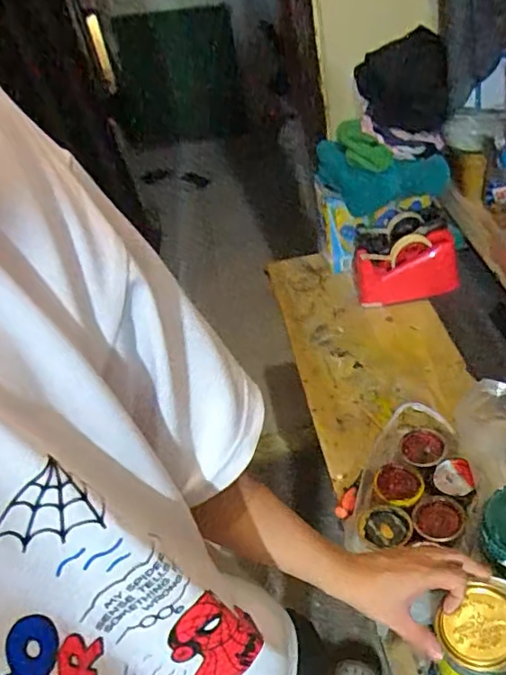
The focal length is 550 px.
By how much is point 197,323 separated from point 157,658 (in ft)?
0.69

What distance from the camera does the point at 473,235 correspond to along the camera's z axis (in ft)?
3.60

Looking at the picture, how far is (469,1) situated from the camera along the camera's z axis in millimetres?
1055

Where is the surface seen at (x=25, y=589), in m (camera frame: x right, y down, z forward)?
(-0.098, 0.114, 0.251)

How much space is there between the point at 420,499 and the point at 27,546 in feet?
1.85

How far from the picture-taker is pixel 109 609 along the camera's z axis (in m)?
0.29

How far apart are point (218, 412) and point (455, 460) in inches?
18.98

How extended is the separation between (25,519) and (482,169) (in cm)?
105.5

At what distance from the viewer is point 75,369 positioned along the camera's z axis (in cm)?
27.1

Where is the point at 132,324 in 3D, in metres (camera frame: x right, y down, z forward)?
(-0.057, -0.001, 0.315)

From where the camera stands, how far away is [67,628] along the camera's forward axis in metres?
0.27

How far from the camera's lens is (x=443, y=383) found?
37.42 inches

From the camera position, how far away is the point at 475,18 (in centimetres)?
106.8

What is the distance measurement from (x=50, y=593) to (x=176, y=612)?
8.2 centimetres

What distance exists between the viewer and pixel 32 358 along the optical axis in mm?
258

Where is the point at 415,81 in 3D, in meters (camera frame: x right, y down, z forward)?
(0.328, -0.468, 1.166)

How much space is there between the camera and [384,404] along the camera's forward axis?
96.1 centimetres
